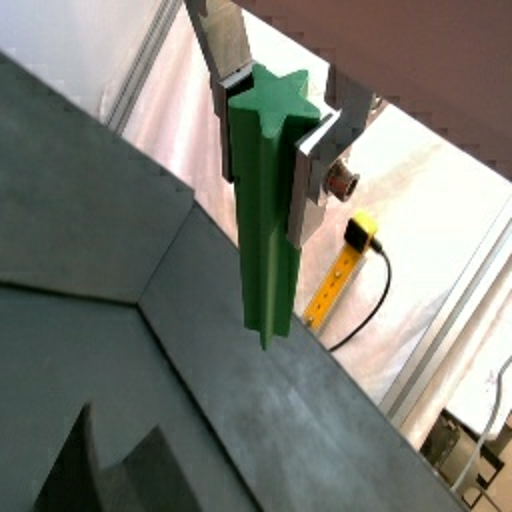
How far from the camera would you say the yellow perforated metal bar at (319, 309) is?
Around 58.3 cm.
